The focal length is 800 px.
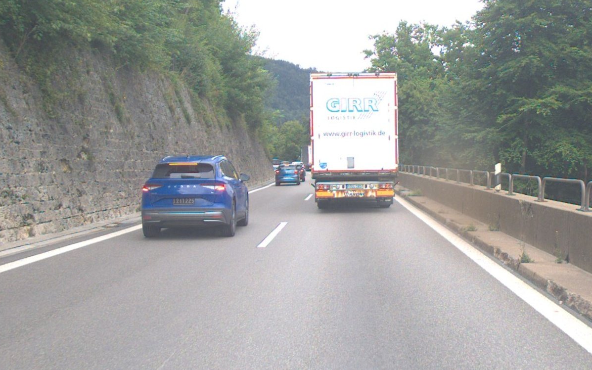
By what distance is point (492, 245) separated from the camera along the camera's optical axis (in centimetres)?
1314

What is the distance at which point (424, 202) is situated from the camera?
2571cm

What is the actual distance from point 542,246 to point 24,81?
11.6 metres

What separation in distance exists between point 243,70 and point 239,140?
5.37 m

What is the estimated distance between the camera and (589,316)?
25.4 ft

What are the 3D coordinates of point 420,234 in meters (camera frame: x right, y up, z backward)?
(2.58, -0.99, -16.49)

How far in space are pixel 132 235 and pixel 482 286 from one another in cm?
958

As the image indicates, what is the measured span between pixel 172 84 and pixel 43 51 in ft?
49.1

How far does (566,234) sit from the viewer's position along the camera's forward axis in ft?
36.7

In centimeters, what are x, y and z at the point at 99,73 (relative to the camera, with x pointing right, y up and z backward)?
(-572, 313, -2390)

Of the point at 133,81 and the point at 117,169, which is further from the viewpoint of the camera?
the point at 133,81

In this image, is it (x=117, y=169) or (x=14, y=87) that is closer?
(x=14, y=87)

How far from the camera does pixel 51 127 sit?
738 inches

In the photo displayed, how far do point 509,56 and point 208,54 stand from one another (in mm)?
26810

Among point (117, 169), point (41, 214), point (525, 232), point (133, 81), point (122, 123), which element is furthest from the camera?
point (133, 81)

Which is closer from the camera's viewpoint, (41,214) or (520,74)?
(41,214)

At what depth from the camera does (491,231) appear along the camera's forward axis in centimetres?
1562

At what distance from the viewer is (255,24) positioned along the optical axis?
52.7 metres

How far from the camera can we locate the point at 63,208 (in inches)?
718

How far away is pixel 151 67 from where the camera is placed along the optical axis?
27230 mm

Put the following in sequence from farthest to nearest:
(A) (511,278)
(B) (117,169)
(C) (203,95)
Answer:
(C) (203,95) > (B) (117,169) > (A) (511,278)

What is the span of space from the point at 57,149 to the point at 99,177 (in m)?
2.65

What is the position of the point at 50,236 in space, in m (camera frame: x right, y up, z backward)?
(-4.98, -0.99, -16.80)
